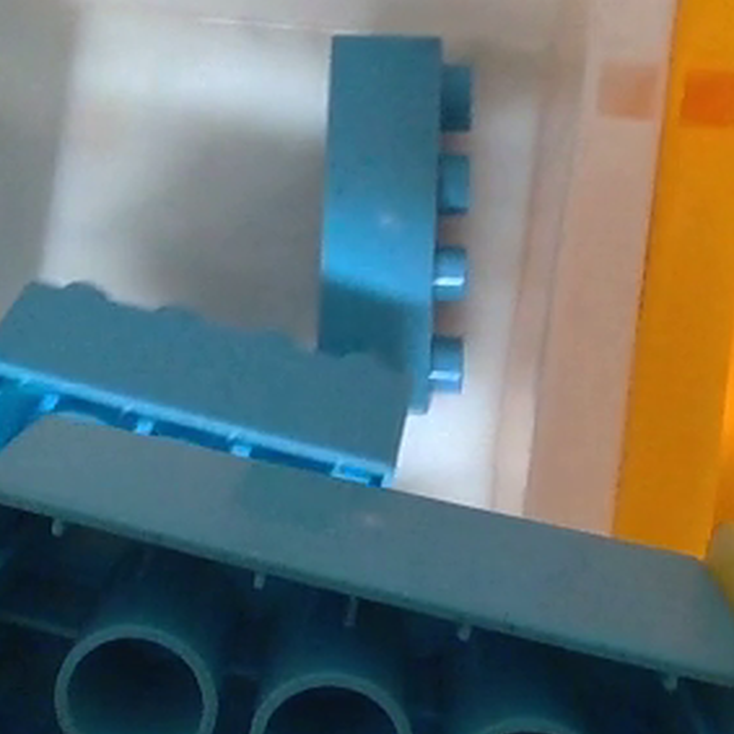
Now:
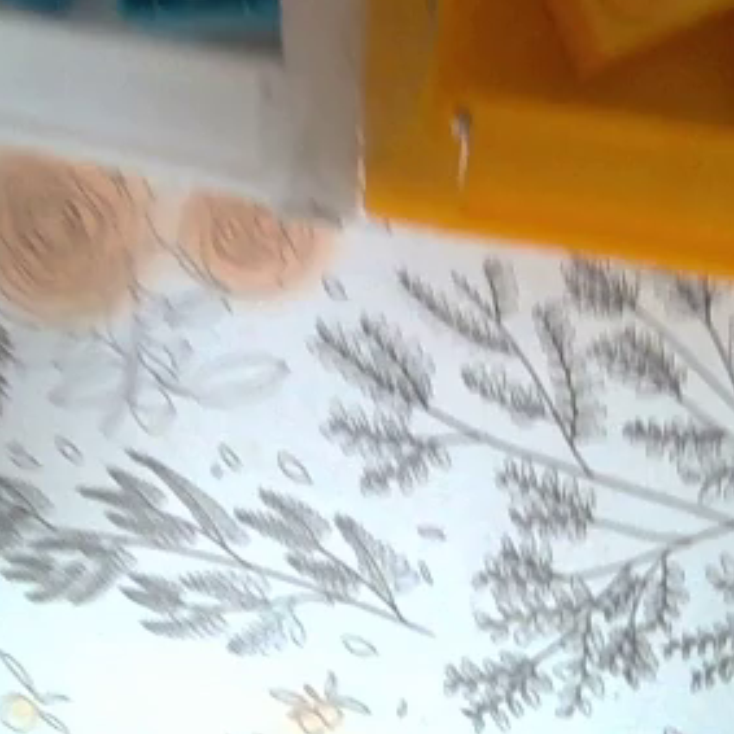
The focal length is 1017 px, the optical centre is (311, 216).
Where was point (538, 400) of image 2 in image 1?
out of view
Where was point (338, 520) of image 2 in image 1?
out of view
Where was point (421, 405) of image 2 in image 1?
out of view
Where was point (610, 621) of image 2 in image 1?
out of view
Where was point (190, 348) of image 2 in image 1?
out of view
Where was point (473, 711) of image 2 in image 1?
out of view
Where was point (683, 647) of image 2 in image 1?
out of view
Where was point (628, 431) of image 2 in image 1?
out of view
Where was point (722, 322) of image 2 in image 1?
out of view
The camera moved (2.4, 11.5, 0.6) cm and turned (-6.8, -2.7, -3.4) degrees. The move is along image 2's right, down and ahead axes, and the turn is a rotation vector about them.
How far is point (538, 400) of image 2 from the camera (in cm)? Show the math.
In image 1: out of view, so can't triangulate
Depth by eye ≈ 19.1 cm
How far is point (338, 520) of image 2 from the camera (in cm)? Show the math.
In image 1: out of view, so can't triangulate
Depth by eye ≈ 19.9 cm
